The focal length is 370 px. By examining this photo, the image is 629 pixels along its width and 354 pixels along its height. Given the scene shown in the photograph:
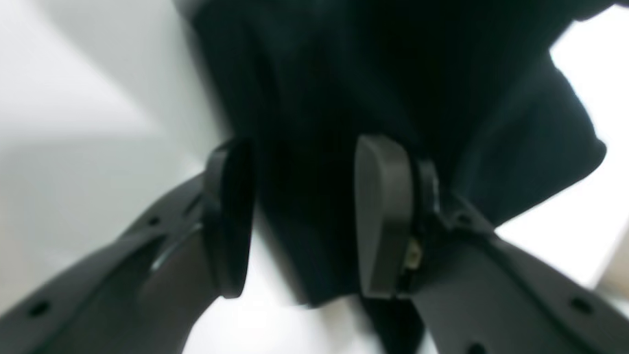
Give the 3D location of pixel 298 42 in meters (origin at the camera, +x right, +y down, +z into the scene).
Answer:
(-0.008, -0.066, 0.184)

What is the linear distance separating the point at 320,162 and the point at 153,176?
7.9 cm

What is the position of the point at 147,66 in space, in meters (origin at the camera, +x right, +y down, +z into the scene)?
(-0.075, -0.050, 0.168)

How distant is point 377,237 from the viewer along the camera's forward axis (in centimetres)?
9.0

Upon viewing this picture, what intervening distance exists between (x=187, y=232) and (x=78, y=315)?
0.094 ft

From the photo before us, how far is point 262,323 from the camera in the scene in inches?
7.13

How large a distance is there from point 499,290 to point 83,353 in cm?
7.0

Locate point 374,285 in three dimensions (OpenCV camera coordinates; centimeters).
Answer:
(1.6, 2.8, 9.6)

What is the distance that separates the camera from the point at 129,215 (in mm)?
155

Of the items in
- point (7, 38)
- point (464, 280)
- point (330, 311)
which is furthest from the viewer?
point (330, 311)

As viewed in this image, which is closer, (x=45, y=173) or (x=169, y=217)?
(x=169, y=217)

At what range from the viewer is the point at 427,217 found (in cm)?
8.7

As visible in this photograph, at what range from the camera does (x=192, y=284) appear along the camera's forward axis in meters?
0.088

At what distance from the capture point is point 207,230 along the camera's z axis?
0.088 meters

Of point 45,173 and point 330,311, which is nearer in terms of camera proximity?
point 45,173

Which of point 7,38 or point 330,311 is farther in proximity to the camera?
point 330,311

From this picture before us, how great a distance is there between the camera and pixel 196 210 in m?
0.088

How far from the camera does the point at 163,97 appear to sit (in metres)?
0.169

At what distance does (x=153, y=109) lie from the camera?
16.6 cm

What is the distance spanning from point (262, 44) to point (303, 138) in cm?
5.0

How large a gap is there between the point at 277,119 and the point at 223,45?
0.142ft

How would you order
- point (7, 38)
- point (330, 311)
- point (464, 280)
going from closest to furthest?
point (464, 280), point (7, 38), point (330, 311)

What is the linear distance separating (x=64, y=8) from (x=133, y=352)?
150 mm
